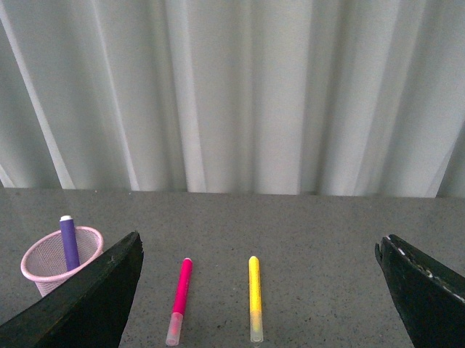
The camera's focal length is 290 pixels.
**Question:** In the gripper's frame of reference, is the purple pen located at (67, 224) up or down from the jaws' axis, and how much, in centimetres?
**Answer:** The gripper should go 16.6 cm down.

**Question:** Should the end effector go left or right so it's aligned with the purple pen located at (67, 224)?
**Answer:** That's left.

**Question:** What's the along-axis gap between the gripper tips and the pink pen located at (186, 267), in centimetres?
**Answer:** Roughly 23.6 cm ahead of the tips.

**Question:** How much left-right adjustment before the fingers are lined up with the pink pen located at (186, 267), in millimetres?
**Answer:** Something like 79 mm to the left.

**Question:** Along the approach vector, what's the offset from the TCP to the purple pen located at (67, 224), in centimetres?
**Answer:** Still 21.1 cm.

